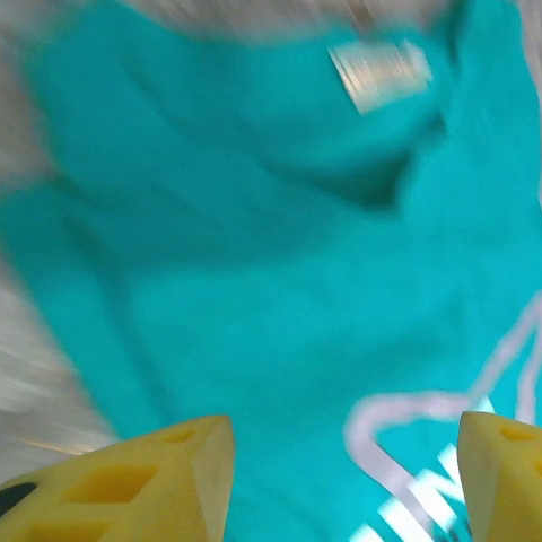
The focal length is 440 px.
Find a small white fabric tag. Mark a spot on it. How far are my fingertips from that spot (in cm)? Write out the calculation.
Where the fingertips would meet: pixel (343, 438), depth ≈ 9.3 cm
Small white fabric tag: pixel (381, 73), depth ≈ 20.7 cm
Ahead = object depth - fingertip depth = 20.7 - 9.3 = 11.4 cm
Right of the fingertips ≈ 1.9 cm
Down from the fingertips ≈ -12.8 cm
Distance = √(ahead² + right² + down²) = √(11.4² + 1.9² + (-12.8)²) = 17.2 cm
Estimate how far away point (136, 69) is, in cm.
15.0
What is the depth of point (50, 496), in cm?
6.1
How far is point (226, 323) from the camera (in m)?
0.17
